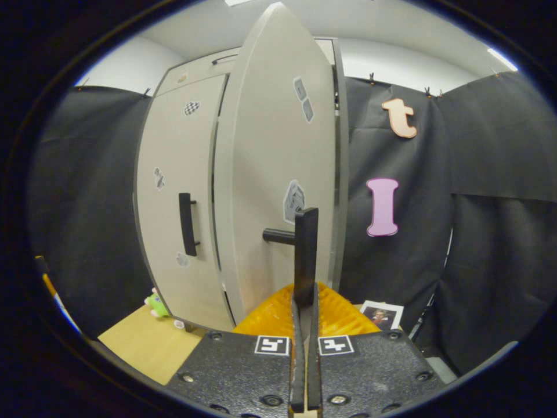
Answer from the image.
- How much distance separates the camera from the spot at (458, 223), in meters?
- 0.633 meters
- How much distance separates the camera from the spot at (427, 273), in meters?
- 0.762 meters
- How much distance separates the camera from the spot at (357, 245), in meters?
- 0.854 meters
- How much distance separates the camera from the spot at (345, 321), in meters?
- 0.079 meters
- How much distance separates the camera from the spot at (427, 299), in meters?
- 0.778 meters
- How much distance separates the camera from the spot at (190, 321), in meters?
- 0.475 meters
